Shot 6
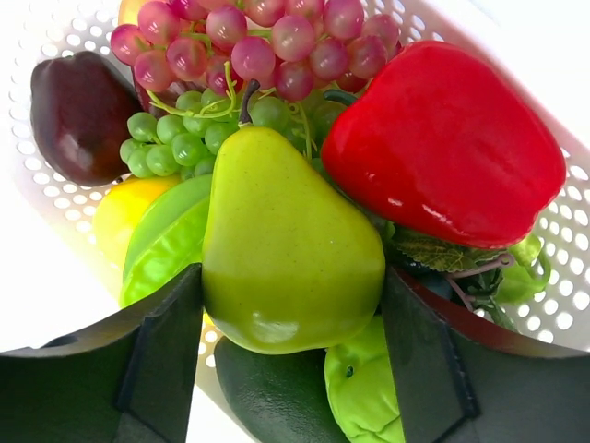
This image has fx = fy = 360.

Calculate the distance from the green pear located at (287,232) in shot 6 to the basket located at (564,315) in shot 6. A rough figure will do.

~5 inches

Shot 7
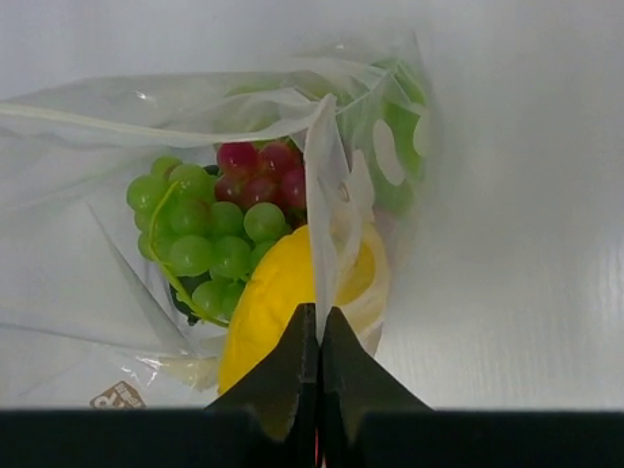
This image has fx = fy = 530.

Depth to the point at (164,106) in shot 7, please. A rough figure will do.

~16 inches

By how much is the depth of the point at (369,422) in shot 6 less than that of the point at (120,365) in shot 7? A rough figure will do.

11 inches

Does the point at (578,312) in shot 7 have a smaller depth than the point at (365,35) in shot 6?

no

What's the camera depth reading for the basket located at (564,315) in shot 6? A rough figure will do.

~6 inches

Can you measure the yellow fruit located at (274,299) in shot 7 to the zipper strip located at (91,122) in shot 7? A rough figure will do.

~12 inches

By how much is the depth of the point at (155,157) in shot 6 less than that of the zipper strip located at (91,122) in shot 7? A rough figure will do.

8 inches

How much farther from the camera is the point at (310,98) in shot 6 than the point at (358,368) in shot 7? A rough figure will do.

3 inches

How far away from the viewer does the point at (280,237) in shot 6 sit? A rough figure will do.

~5 inches

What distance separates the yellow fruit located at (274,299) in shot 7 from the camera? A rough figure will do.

~7 inches

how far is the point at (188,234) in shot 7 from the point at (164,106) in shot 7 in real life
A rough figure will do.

~7 inches

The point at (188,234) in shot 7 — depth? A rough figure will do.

~9 inches

